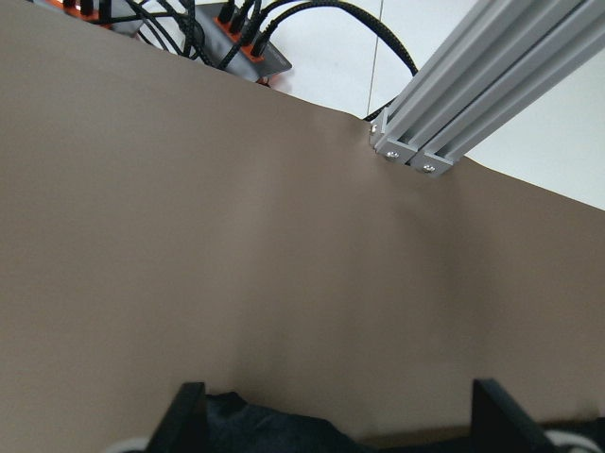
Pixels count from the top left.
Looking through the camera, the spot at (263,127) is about 32.2 cm away.
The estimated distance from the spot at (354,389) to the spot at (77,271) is 17.7 cm.
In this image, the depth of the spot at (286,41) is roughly 45.5 cm.
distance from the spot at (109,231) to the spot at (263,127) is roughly 13.0 cm
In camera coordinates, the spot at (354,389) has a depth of 27.1 cm.
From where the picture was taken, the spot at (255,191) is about 30.2 cm away.
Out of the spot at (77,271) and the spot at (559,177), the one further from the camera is the spot at (559,177).
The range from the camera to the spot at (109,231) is 25.9 cm.
